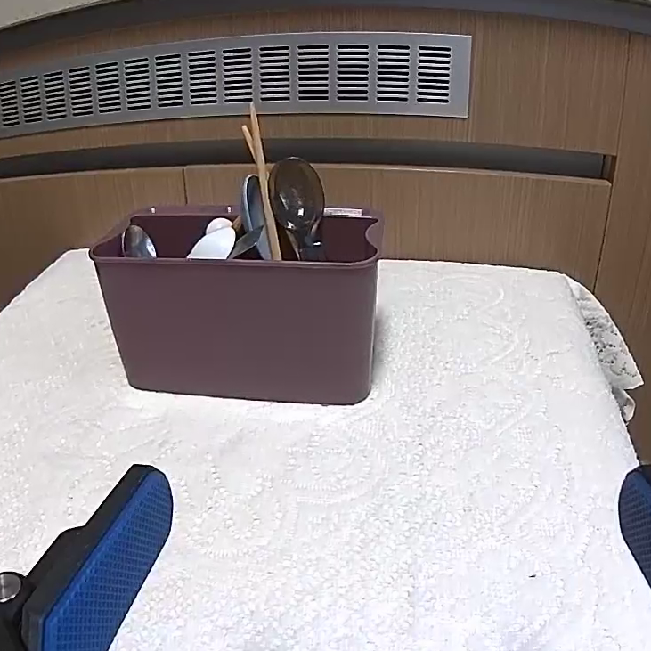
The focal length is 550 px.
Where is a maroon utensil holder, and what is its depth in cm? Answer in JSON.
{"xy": [256, 329], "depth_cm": 32.9}
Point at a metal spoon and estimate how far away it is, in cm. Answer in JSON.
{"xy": [297, 189], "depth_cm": 35.8}
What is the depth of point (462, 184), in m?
0.52
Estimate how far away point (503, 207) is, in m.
0.53
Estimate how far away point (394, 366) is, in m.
0.40
